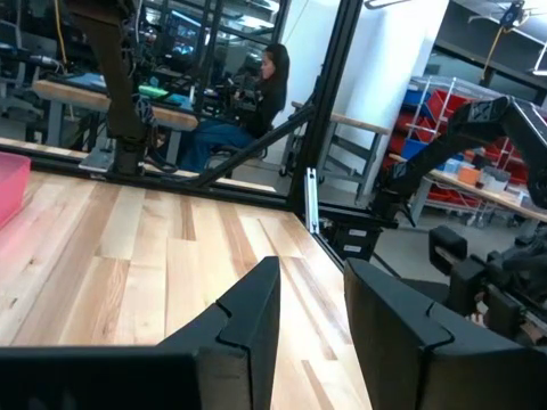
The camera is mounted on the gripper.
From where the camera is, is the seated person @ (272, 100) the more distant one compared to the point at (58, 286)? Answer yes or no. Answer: yes
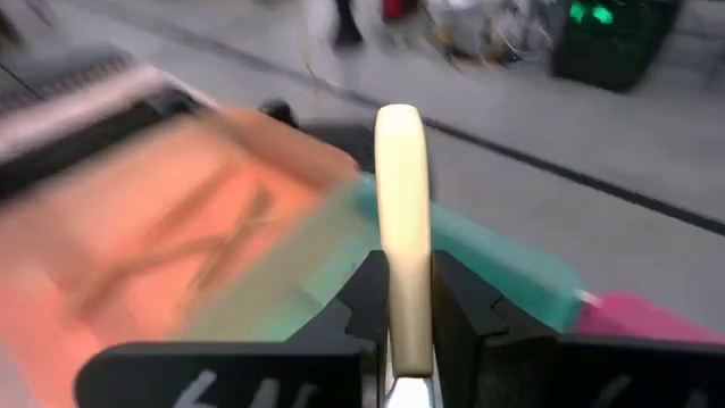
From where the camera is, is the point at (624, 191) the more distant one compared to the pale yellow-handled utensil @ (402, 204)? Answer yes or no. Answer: yes
